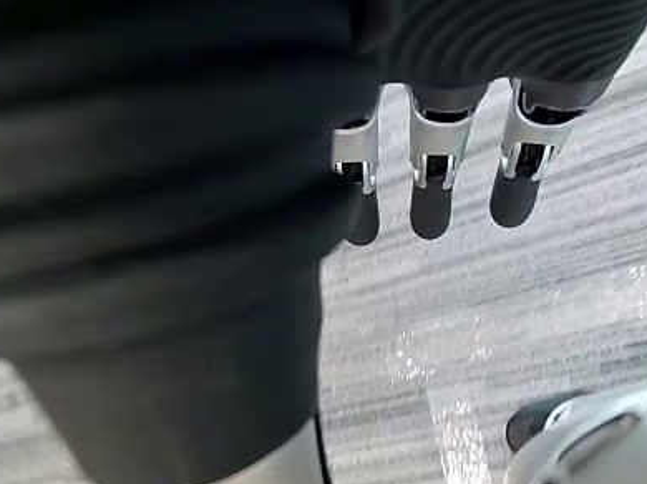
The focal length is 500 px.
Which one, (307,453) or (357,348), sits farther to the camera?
(357,348)

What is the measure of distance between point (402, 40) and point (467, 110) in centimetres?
6.9

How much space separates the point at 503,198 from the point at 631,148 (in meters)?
0.434

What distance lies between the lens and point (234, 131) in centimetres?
5.2

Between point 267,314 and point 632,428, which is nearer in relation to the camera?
point 267,314

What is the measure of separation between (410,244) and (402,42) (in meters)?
0.537

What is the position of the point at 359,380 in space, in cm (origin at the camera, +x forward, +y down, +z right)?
(61.4, 17.3, 4.5)

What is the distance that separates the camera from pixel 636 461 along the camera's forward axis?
14.0 centimetres

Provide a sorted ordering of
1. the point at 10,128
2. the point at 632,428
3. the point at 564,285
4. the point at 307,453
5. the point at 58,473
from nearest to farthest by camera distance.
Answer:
the point at 10,128
the point at 307,453
the point at 632,428
the point at 564,285
the point at 58,473

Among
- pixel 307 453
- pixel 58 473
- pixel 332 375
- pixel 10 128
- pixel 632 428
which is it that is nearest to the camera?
pixel 10 128

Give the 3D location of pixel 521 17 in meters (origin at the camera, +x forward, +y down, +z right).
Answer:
(0.082, -0.037, 0.033)

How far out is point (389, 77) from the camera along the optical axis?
9.6 cm

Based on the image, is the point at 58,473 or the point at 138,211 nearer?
the point at 138,211

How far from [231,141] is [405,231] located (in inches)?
22.76

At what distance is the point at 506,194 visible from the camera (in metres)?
0.174

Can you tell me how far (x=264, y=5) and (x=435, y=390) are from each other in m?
0.570

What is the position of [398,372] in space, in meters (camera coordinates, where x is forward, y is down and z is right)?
(0.592, 0.158, 0.092)

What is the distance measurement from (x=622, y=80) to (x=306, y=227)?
23.57 inches

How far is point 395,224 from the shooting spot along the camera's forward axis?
0.627 metres

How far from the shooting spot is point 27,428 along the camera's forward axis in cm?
87.7

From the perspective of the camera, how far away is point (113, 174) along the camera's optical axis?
4.9cm

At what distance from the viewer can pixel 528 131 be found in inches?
5.67

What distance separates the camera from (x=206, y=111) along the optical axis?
0.050 metres
